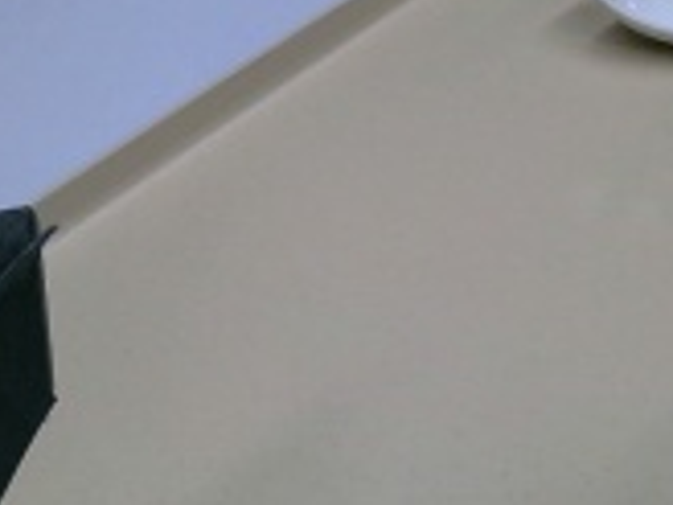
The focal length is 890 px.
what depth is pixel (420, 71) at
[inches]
Close to 12.0 inches.
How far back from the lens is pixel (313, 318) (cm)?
Close to 22.5 centimeters.
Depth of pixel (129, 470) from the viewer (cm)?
The camera is 19.9 centimeters from pixel (129, 470).
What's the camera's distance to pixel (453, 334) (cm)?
Estimated at 21.4 centimeters.
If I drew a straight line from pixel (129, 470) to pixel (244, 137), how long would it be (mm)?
approx 126 millimeters
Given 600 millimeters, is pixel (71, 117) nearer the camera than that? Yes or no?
yes
